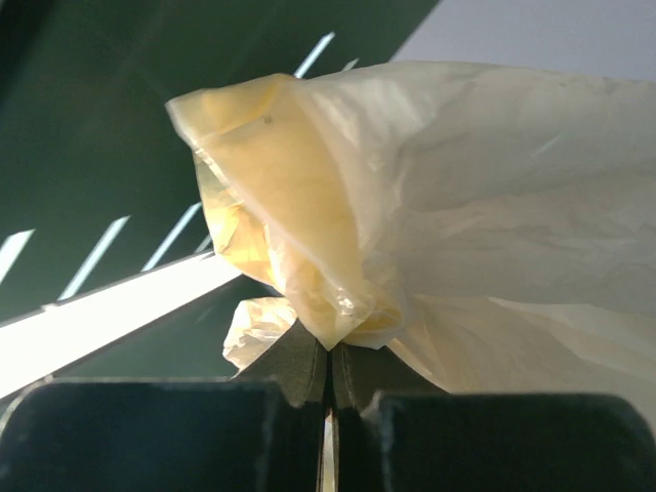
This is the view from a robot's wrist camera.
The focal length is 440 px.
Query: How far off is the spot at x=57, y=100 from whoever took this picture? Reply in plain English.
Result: The camera is separated from the spot at x=57, y=100 by 43.3 in.
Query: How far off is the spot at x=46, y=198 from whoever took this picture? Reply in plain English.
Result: The camera is separated from the spot at x=46, y=198 by 46.2 in.
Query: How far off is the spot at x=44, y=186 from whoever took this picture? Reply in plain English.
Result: The camera is separated from the spot at x=44, y=186 by 45.7 in.
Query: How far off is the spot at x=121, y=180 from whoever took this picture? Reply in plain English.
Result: The camera is separated from the spot at x=121, y=180 by 47.3 in.
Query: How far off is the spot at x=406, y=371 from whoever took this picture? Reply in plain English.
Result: The camera is separated from the spot at x=406, y=371 by 3.1 in.
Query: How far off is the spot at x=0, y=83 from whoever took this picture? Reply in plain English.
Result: The camera is separated from the spot at x=0, y=83 by 40.8 in.
